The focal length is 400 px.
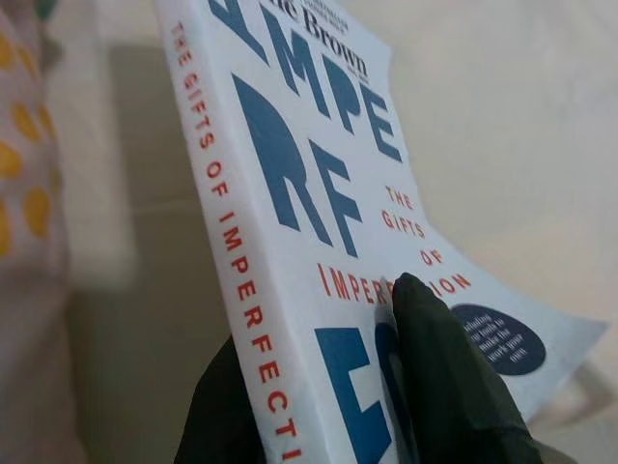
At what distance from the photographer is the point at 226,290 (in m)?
0.06

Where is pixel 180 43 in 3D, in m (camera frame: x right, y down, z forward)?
(-0.026, -0.038, 0.077)

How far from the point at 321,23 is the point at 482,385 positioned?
14.6cm

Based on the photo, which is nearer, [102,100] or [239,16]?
[239,16]

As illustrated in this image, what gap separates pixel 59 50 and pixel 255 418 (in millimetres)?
197

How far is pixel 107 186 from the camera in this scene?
0.533 feet

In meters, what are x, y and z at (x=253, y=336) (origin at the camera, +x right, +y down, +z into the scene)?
(-0.009, 0.016, 0.061)

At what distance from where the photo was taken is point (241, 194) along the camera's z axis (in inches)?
2.63

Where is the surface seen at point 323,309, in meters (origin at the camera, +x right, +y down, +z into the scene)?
(0.002, 0.014, 0.072)

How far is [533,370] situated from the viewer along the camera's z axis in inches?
4.38

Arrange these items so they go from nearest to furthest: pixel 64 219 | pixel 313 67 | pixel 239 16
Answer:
pixel 239 16 → pixel 313 67 → pixel 64 219

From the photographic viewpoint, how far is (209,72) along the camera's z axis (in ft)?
0.24

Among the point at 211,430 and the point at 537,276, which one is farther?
the point at 537,276

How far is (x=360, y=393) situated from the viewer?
70 mm

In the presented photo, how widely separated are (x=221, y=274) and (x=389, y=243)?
0.250 ft

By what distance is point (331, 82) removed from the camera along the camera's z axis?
0.14 meters

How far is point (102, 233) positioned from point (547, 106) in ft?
0.74

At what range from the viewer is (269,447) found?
59 mm

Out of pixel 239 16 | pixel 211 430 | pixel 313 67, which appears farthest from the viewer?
pixel 313 67

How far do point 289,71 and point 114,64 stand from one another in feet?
0.36

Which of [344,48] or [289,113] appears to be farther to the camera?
[344,48]

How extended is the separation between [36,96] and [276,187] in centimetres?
14.3

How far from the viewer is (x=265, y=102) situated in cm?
8.9
